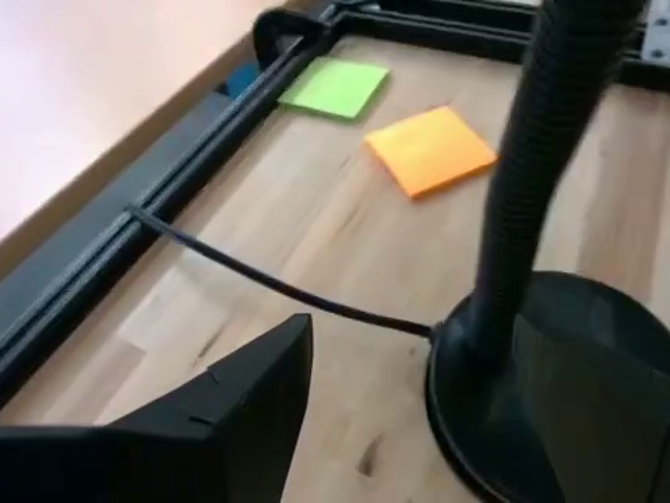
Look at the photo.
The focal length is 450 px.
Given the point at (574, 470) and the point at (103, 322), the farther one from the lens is the point at (103, 322).
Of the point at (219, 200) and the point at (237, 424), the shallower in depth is the point at (237, 424).
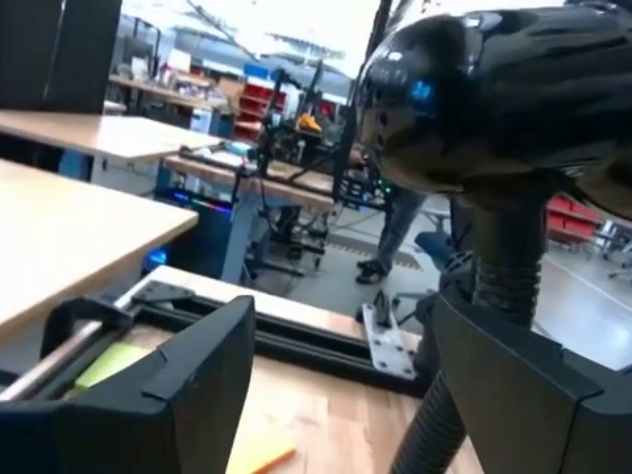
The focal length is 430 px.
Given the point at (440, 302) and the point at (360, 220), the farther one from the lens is the point at (360, 220).
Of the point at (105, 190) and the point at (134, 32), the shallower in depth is the point at (105, 190).
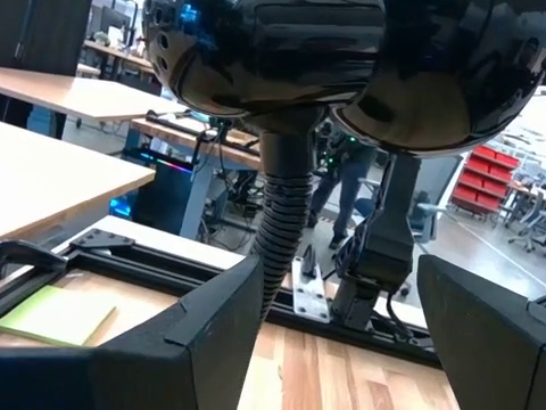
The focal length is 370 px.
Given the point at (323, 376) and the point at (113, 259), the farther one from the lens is the point at (113, 259).
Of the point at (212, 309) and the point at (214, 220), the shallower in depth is the point at (212, 309).
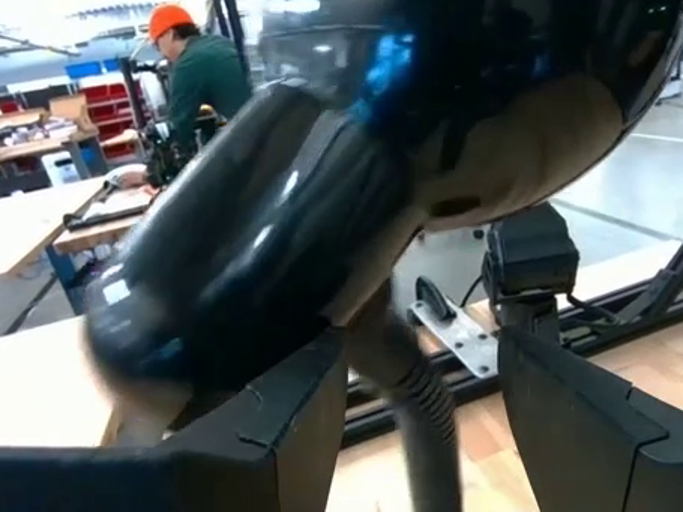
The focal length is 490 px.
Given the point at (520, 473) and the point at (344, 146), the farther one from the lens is the point at (520, 473).
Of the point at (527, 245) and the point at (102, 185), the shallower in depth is the point at (527, 245).
